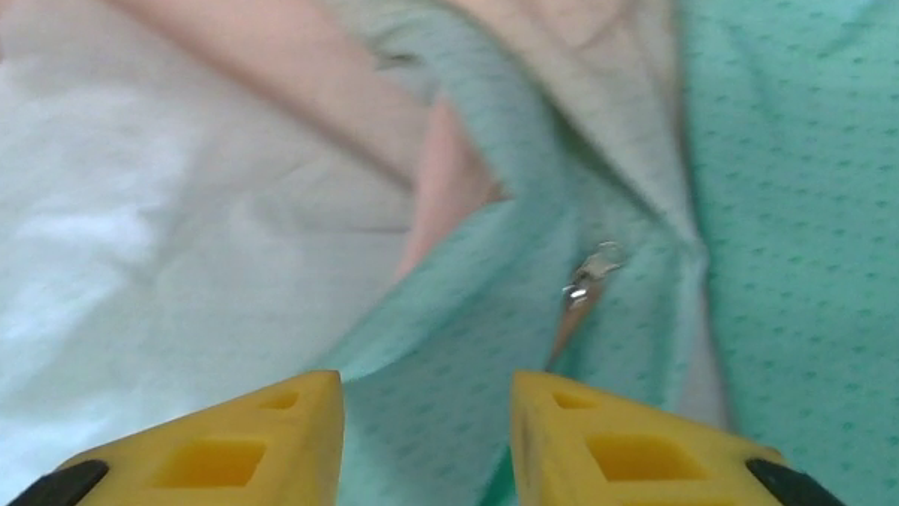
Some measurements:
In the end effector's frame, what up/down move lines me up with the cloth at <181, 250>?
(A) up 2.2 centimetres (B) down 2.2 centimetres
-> (B)
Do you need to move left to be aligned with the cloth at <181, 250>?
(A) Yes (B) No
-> (A)
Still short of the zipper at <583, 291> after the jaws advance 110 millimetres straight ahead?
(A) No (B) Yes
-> (A)
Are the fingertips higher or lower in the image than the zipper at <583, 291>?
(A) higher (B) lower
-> (B)
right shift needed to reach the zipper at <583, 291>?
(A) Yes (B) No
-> (A)
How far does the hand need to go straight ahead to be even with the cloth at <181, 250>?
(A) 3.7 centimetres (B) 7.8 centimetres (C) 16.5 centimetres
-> (B)
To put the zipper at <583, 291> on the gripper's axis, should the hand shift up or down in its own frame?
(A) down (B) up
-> (A)
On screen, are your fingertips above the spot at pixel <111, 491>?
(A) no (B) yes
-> (B)
